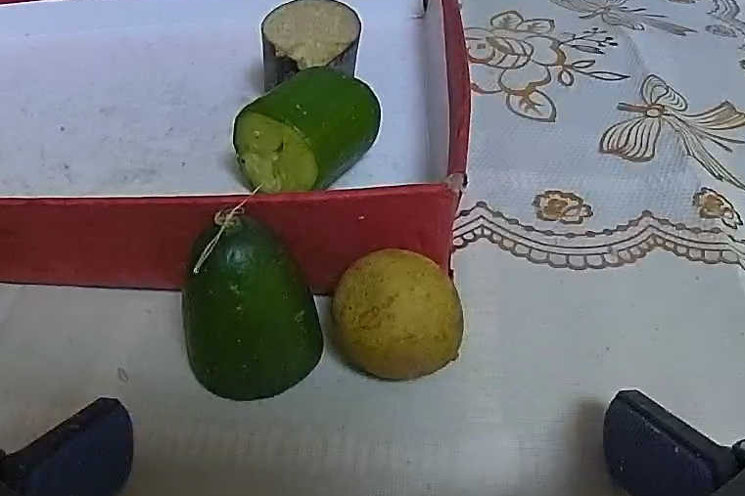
If the yellowish fruit at (398, 316) tows the green half fruit at (252, 324) behind it, which way is the pair heading in the image, right or left?
right
Which is nearer to bumping into the bottom border of the picture: the yellowish fruit at (398, 316) or the dark chunk?
the yellowish fruit
If the green half fruit at (252, 324) is ranked as less distant from the camera than the dark chunk, is that ranking wrong or correct?
correct
If the arm slides the yellowish fruit at (398, 316) to the right in the image, does that move it away from or toward the green half fruit at (252, 324)?
away from
Would the yellowish fruit at (398, 316) need a longer hook than the dark chunk to pull it in to the camera?
no
